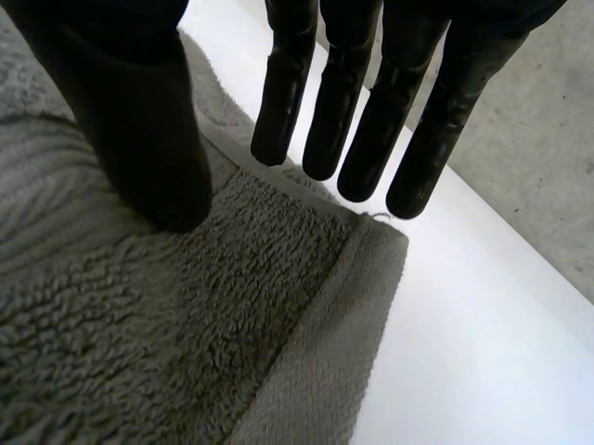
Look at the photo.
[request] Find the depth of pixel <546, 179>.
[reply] roughly 430 millimeters
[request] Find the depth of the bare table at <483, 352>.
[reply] roughly 194 millimeters
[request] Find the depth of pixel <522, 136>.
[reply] roughly 435 millimeters
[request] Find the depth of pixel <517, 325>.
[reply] roughly 241 millimeters
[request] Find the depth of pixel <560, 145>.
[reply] roughly 416 millimeters
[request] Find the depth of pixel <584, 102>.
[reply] roughly 396 millimeters
